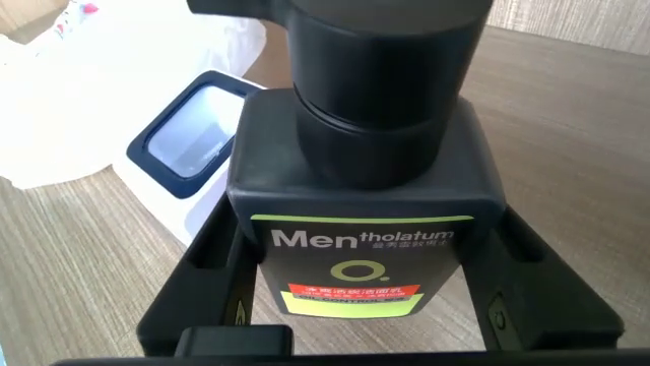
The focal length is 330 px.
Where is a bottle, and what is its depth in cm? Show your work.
Location: (364, 189)
Endpoints: (231, 162), (486, 145)
Apparent size = √((486 - 231)² + (162 - 145)²) = 256 px
Real size ≈ 6.6 cm
Depth = focal length · real size / apparent size = 330 · 6.6 / 256 = 8.5 cm
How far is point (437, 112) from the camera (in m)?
0.065
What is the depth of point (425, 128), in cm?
6.7
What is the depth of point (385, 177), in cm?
7.5
